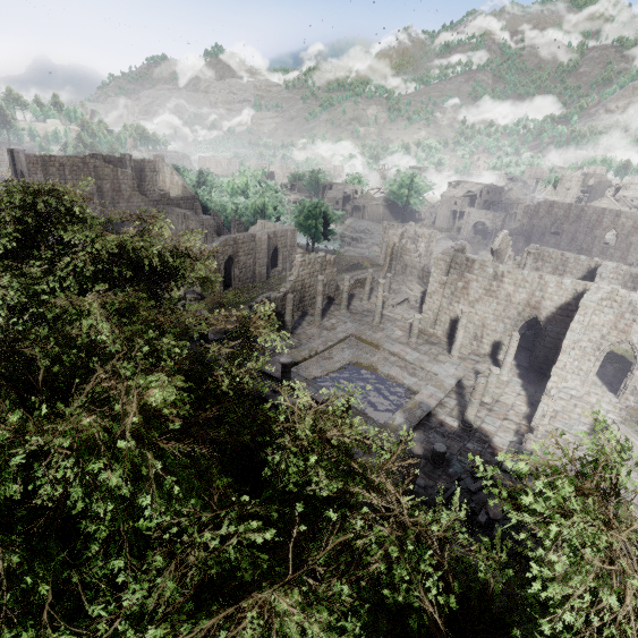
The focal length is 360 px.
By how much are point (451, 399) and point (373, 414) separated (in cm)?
515

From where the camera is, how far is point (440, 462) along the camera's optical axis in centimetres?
1684

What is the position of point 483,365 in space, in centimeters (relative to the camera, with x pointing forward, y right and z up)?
(2581, 1190, -335)

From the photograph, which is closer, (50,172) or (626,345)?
(626,345)

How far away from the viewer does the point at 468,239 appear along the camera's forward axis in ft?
243

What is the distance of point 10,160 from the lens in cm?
4208

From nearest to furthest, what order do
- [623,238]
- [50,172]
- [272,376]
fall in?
[272,376] → [50,172] → [623,238]

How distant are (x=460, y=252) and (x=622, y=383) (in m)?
14.1

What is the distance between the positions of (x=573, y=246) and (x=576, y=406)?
171ft

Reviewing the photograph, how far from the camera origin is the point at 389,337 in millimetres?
28559

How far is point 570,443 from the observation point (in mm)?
18966

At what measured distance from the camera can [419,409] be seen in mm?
20153

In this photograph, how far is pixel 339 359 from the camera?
84.3 ft

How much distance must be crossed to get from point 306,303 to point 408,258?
14887 millimetres

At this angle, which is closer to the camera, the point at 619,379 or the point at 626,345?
the point at 619,379

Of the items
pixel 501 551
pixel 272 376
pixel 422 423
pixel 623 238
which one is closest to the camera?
pixel 501 551

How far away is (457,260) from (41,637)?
91.3ft

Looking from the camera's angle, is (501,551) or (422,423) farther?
(422,423)

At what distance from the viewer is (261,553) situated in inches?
172

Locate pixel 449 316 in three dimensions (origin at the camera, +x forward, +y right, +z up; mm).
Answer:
(28737, 10501, 201)

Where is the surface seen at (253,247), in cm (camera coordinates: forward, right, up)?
(4100, -736, 806)

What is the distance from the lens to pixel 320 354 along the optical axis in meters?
25.8

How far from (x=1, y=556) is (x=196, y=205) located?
57.8 metres
